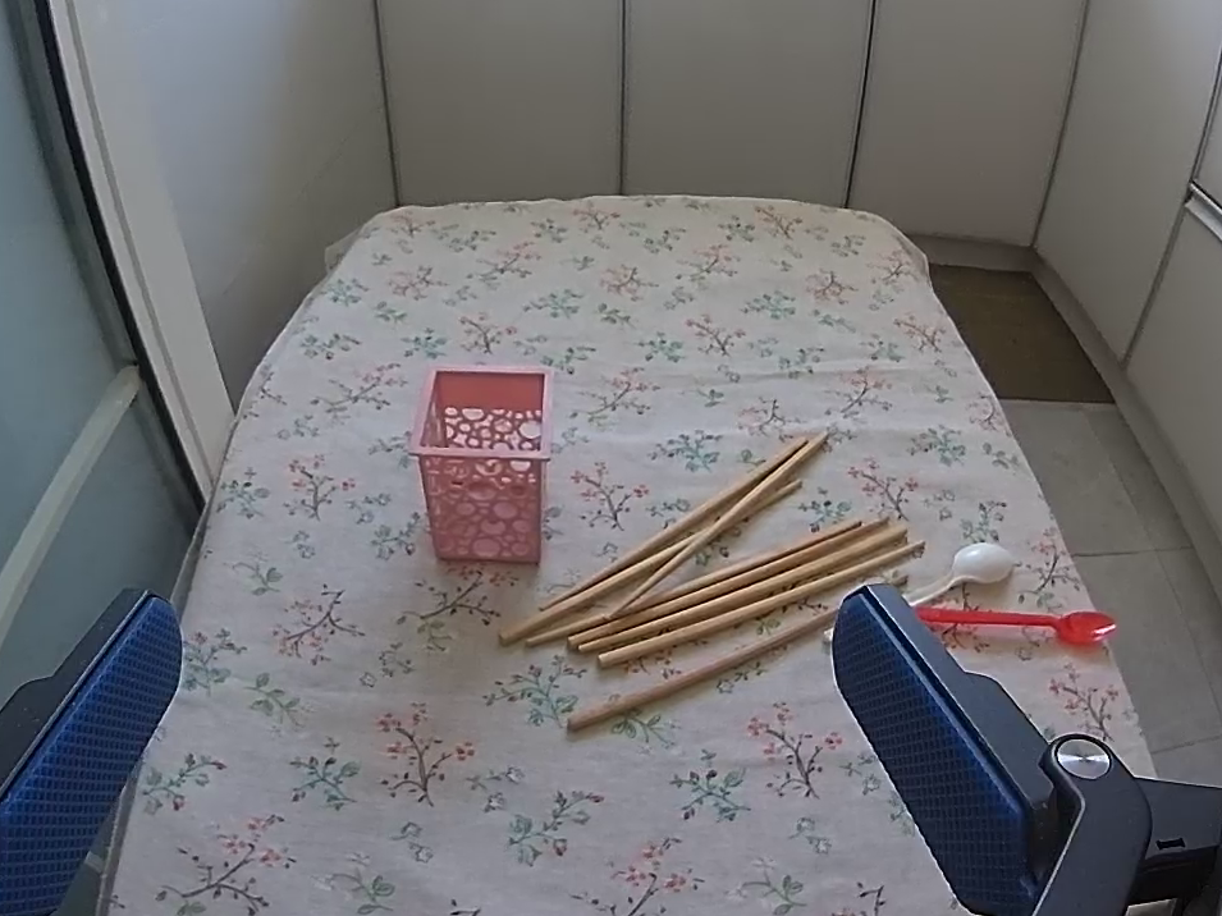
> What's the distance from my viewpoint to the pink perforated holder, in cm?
about 43.6 centimeters
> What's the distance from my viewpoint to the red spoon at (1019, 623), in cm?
about 40.5 centimeters
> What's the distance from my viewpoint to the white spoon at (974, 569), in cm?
about 44.2 centimeters
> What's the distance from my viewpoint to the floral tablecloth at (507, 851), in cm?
about 34.0 centimeters
